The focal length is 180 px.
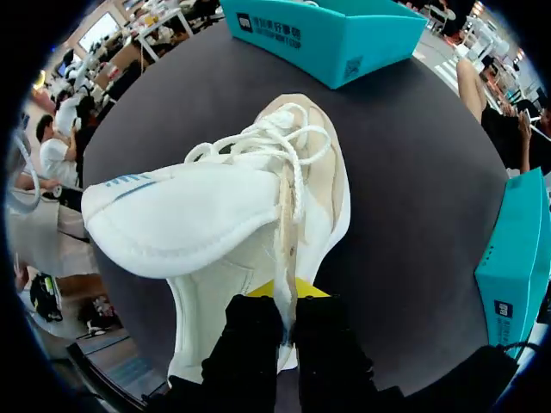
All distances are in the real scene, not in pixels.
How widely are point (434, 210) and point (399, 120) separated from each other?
15.1cm

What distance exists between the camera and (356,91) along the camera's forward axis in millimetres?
239

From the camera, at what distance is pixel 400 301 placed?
19.3 centimetres

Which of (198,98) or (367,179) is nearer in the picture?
(367,179)

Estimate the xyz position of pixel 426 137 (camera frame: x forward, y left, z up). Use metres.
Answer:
(0.219, -0.233, 0.125)

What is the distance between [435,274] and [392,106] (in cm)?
27.7

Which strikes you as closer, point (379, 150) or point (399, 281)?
point (399, 281)

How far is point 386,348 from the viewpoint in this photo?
0.183m

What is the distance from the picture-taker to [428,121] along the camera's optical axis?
0.729ft

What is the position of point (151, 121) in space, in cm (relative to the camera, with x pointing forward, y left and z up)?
(27.4, 29.4, 19.5)

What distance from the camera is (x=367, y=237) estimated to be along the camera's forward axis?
21.0cm

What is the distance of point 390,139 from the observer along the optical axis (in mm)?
224

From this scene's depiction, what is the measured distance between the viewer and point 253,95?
253 millimetres

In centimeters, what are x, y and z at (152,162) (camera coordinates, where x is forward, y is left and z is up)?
(25.6, 24.8, 9.1)

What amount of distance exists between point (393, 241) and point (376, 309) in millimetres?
94

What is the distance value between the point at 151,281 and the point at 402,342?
0.417m

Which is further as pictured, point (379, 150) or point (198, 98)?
point (198, 98)

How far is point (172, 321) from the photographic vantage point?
214 millimetres

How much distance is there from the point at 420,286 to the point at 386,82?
0.354m

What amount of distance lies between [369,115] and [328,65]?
0.101 m

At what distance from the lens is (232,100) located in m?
0.255
